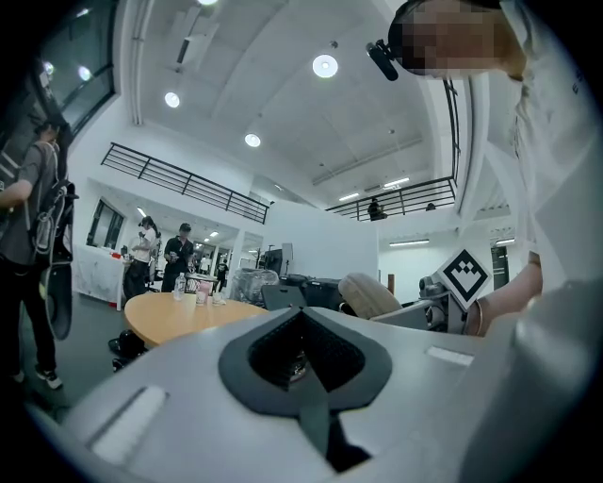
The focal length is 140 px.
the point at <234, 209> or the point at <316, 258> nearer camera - The point at <316, 258>.
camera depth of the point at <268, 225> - 16.7 feet.
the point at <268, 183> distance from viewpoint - 20.6 feet.
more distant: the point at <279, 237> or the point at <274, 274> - The point at <279, 237>.
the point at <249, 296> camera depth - 5.6 feet.
